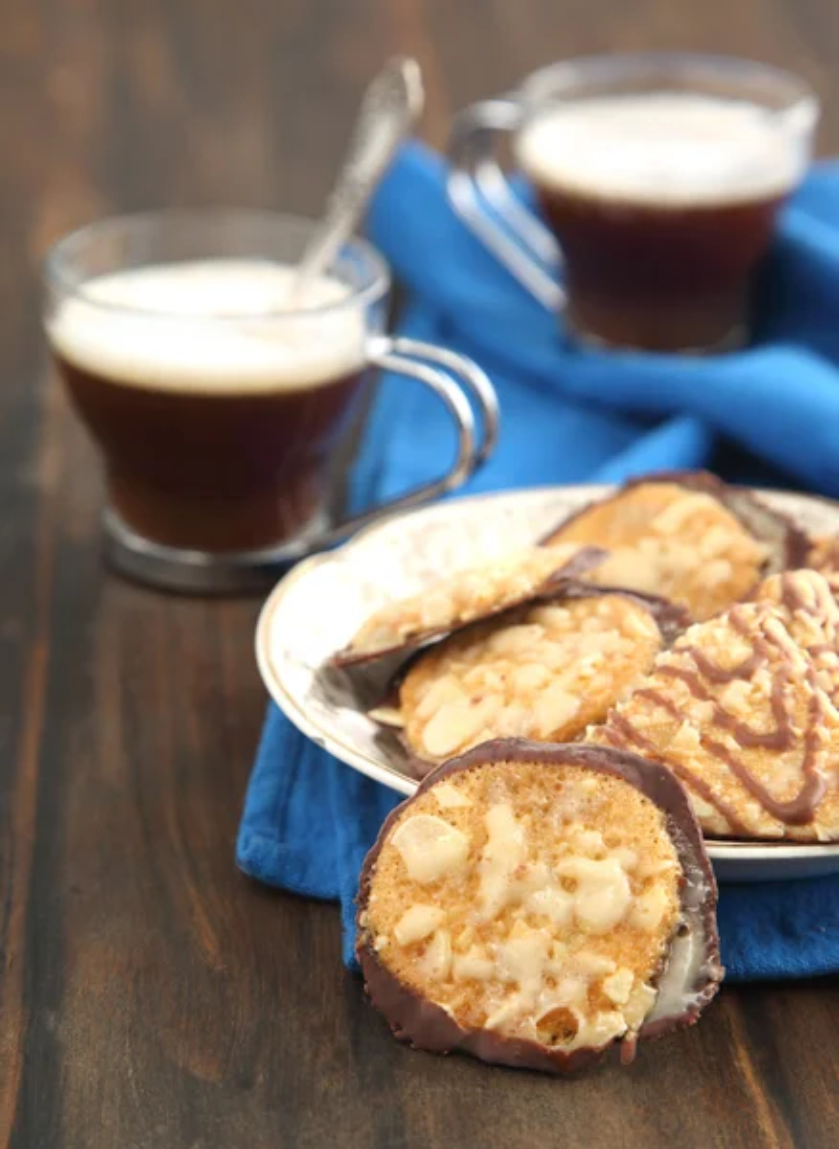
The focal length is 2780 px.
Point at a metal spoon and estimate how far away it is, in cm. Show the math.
Location: (362, 163)
Edges: (295, 305), (412, 60)
Apparent size = √((412 - 295)² + (305 - 60)²) = 272 px
Actual size ≈ 6.5 cm
Distance = focal length · actual size / apparent size = 2780 · 6.5 / 272 = 66.4 cm
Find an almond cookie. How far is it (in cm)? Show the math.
Location: (539, 908)
Edges: (359, 935), (711, 881)
Apparent size = √((711 - 359)² + (935 - 881)²) = 356 px
Actual size ≈ 6.1 cm
Distance = focal length · actual size / apparent size = 2780 · 6.1 / 356 = 47.6 cm
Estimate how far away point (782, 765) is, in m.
0.501
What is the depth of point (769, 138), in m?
0.730
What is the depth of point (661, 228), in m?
0.719
